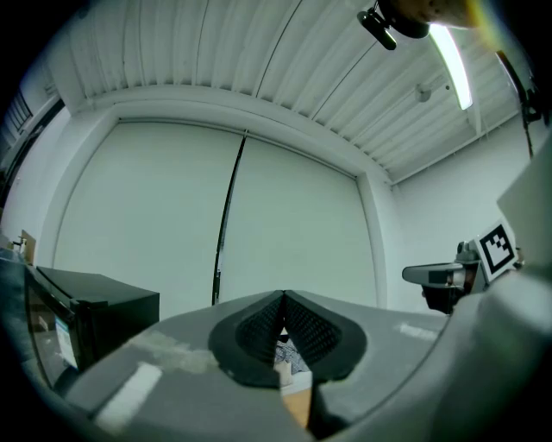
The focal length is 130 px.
Q: what depth is pixel (286, 198) at
A: I'd say 4.2 ft.
Q: Does pixel (287, 110) or pixel (235, 198) sit farther from the camera?
A: Pixel (287, 110) is farther.
Q: I want to know how far pixel (360, 231) is from the camera.
A: 5.1 ft, roughly.
Q: depth check: pixel (229, 281) beyond pixel (332, 276)?
A: No
Q: Camera distance of pixel (385, 175)?
A: Estimated at 6.5 ft.
